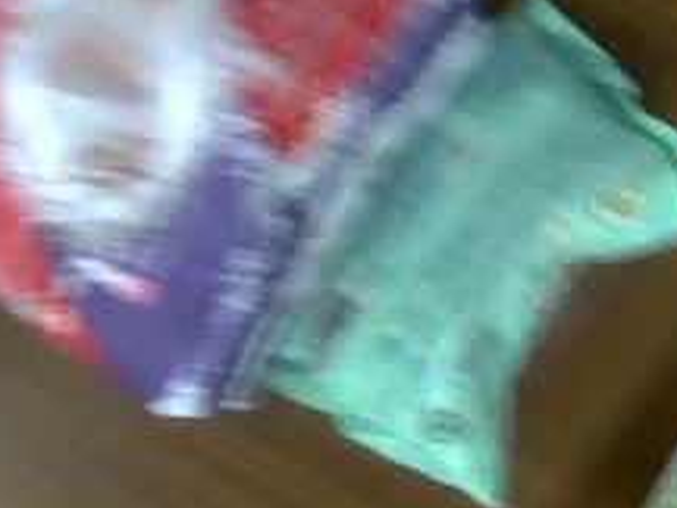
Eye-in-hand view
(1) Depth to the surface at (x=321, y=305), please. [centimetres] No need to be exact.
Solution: About 27 centimeters
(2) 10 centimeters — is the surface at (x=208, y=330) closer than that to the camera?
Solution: No
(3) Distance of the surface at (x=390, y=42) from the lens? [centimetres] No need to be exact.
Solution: About 25 centimeters
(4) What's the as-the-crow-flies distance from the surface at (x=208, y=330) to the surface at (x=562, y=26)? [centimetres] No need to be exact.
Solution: About 12 centimeters
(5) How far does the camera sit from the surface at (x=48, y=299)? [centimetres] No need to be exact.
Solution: About 27 centimeters
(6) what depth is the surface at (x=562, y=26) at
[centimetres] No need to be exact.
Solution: About 27 centimeters
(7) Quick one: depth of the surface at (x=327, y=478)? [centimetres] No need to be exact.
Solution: About 30 centimeters
